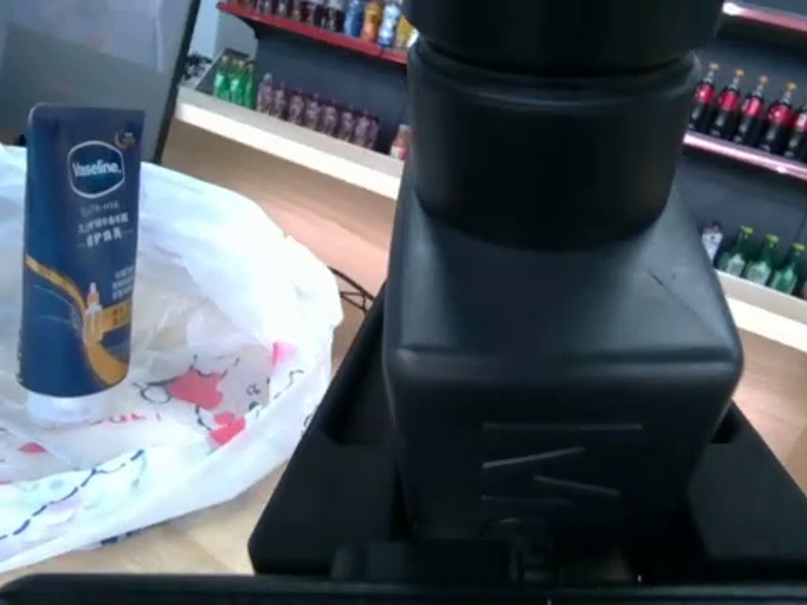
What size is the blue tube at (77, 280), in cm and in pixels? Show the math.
Actual span ≈ 19.3 cm
Edge pixels: (70, 422), (86, 108)
Span in the image = √((86 - 70)² + (422 - 108)²) = 314 px
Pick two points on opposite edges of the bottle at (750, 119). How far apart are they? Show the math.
Actual span ≈ 22.8 cm
Edge pixels: (744, 143), (763, 77)
Span in the image = √((763 - 744)² + (143 - 77)²) = 69 px
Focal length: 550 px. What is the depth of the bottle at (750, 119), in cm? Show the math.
Distance from the camera = focal length · actual span / span in the image = 550 · 22.8 / 69 = 181.7 cm
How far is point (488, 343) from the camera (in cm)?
5.6
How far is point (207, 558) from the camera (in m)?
0.293
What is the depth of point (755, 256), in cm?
172.2
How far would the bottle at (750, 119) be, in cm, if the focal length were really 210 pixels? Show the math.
Distance from the camera = focal length · actual span / span in the image = 210 · 22.8 / 69 = 69.4 cm
